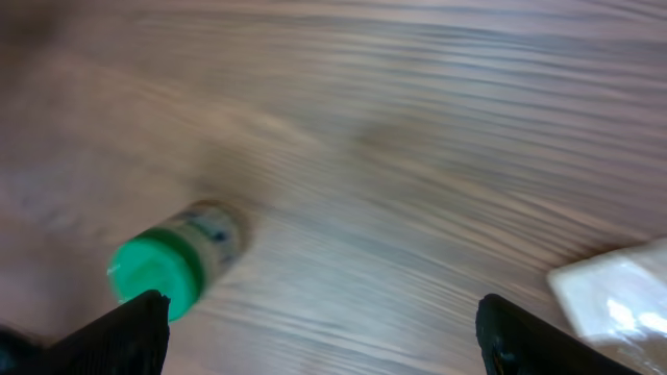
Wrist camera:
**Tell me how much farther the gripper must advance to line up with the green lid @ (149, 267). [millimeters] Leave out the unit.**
113

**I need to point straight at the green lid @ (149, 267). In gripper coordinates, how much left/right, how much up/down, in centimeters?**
12.4 to the left, 7.4 down

